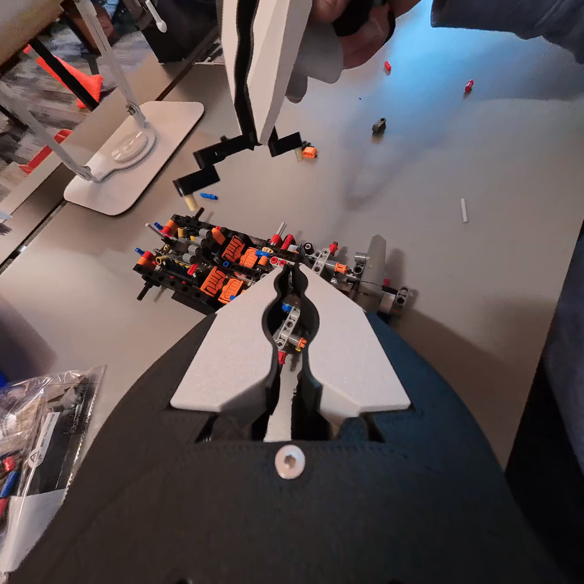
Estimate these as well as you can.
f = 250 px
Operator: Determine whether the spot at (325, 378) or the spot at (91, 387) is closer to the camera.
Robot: spot at (325, 378)
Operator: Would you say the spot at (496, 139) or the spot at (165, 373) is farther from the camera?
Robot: spot at (496, 139)
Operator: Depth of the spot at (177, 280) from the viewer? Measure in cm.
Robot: 22.0
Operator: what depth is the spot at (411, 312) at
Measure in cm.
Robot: 18.6
